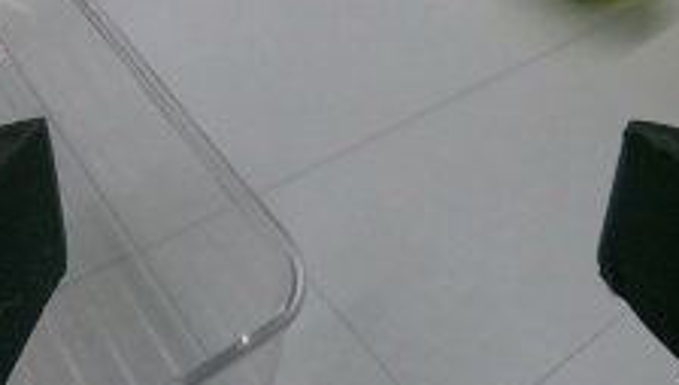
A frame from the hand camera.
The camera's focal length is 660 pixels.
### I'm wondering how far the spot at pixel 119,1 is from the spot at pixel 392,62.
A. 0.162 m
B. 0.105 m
B.

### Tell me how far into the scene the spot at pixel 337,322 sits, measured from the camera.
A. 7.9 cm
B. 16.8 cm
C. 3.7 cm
B.

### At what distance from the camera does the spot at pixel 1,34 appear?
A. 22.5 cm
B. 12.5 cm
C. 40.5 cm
A.

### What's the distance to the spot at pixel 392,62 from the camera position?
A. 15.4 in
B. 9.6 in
B.

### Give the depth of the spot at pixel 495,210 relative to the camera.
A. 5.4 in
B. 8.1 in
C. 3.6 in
B.

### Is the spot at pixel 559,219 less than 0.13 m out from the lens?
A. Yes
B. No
B.

